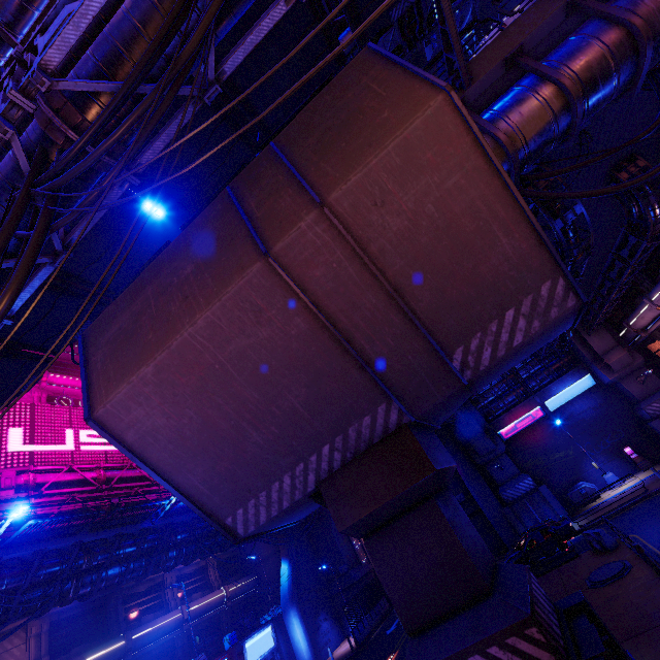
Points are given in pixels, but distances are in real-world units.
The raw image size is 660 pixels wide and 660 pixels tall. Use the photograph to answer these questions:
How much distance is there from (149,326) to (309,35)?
666 centimetres

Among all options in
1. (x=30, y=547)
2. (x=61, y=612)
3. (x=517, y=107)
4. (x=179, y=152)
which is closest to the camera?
(x=179, y=152)

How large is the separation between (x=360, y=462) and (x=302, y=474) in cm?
148

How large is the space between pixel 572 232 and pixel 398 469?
1047 cm

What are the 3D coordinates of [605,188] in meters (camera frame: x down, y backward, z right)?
(-3.18, -7.40, 6.18)

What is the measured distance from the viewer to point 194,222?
26.7ft

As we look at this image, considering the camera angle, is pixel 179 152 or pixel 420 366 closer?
pixel 179 152

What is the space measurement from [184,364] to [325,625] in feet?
118

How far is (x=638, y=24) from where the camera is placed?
640 cm

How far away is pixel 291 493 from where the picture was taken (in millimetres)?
8273

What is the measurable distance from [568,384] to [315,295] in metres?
32.4

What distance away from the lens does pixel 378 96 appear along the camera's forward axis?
6.40 m

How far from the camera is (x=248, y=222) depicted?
7027 millimetres

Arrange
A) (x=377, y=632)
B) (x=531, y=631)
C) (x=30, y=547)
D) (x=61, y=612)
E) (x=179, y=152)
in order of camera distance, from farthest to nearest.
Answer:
(x=377, y=632)
(x=61, y=612)
(x=30, y=547)
(x=531, y=631)
(x=179, y=152)

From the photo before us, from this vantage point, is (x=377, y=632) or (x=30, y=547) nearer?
(x=30, y=547)

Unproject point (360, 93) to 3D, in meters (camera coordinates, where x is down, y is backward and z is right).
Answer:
(-4.79, -6.68, 0.62)

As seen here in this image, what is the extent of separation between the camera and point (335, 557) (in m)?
34.9

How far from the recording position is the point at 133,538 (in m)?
18.4

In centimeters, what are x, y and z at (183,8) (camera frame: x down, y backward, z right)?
(-537, -552, -246)

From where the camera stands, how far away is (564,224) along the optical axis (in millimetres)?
11375

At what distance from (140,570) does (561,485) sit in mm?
32753

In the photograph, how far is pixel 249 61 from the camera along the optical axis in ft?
35.6

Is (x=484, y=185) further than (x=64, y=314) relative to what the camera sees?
No
